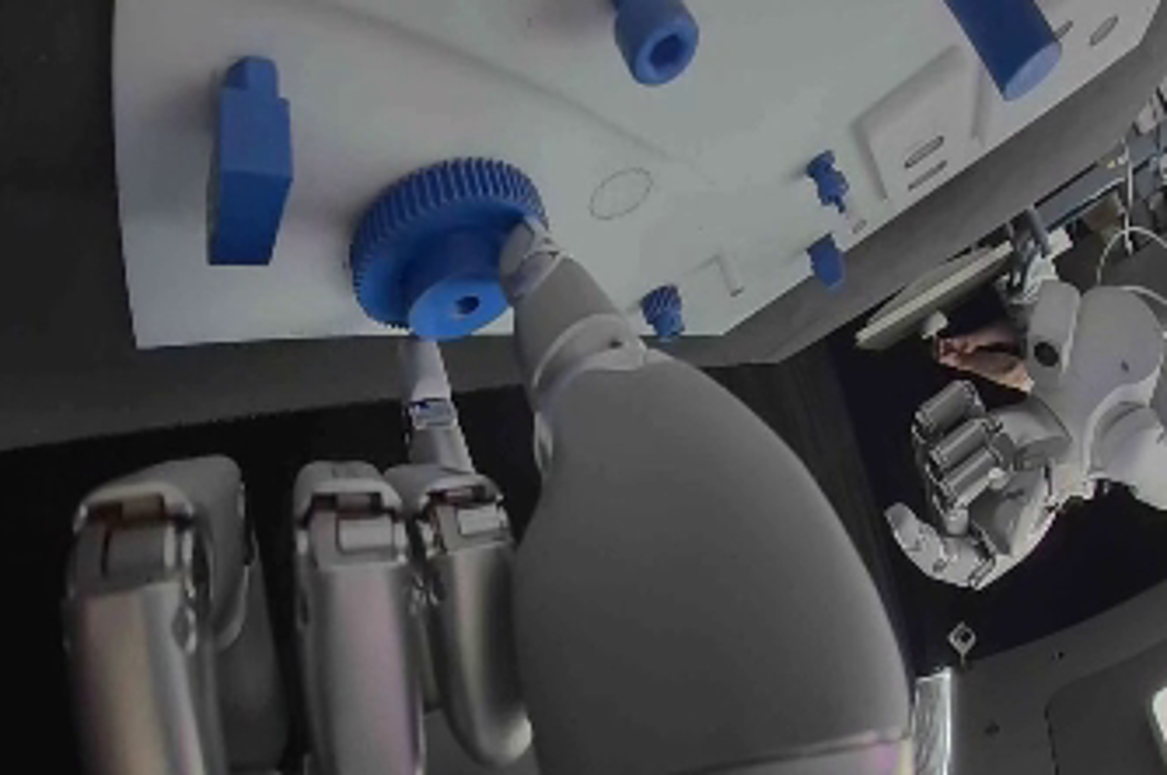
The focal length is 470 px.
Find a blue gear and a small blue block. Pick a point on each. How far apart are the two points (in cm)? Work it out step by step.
Blue gear: at (424, 260), depth ~ 12.0 cm
Small blue block: at (249, 190), depth ~ 6.2 cm
Offset in the image plane ~ 1.6 cm
Depth offset = 12.0 - 6.2 = 5.8 cm
Straight-line distance = sqrt(offset in the image plane**2 + depth offset**2) = sqrt(1.6**2 + 5.8**2) = 6.0 cm
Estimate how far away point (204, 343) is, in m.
0.130
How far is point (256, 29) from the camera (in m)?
0.062
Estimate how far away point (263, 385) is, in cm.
17.9
